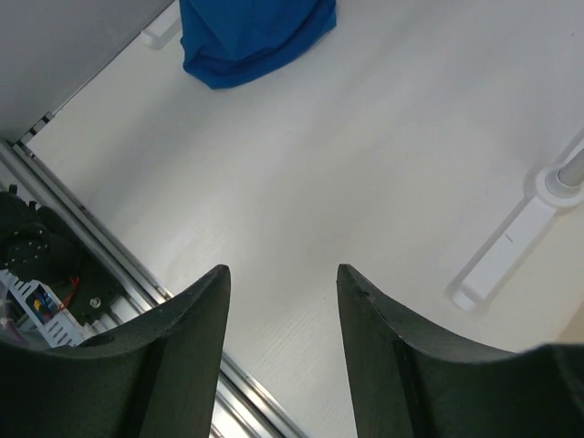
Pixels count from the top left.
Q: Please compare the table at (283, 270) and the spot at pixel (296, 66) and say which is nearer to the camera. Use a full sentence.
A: Measured from the camera, the closer of the table at (283, 270) and the spot at pixel (296, 66) is the table at (283, 270).
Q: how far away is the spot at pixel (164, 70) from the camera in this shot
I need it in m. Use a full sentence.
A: Measured from the camera, the spot at pixel (164, 70) is 0.589 m away.
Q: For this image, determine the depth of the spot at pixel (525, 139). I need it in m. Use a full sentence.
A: In this image, the depth of the spot at pixel (525, 139) is roughly 0.457 m.
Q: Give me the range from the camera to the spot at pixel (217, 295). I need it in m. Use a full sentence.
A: The distance between the camera and the spot at pixel (217, 295) comes out to 0.119 m.
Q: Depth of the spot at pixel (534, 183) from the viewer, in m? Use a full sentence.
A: Looking through the camera, the spot at pixel (534, 183) is about 0.417 m away.
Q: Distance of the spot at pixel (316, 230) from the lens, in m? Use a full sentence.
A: Looking through the camera, the spot at pixel (316, 230) is about 0.464 m away.
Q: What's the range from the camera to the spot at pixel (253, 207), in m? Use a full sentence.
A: The range from the camera to the spot at pixel (253, 207) is 0.488 m.
